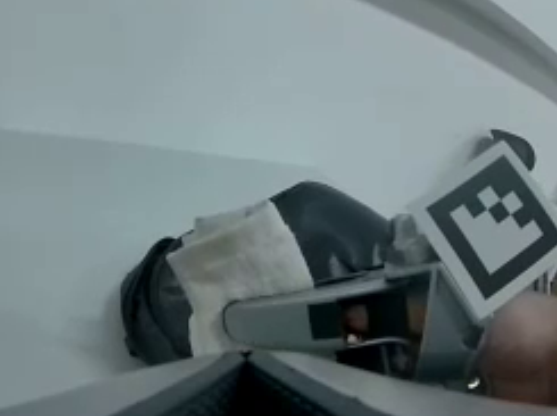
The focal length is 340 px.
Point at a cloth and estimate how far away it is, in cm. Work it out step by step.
Position in the image: (242, 253)
Edges: (185, 292), (303, 260)
Size in pixels = sqrt((303 - 185)^2 + (292 - 260)^2) = 122 px
Real size ≈ 8.0 cm
Distance = focal length * real size / size in pixels = 340 * 8.0 / 122 = 22.3 cm
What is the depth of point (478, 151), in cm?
140.3
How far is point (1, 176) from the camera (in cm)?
58.4
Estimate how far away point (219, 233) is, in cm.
21.2
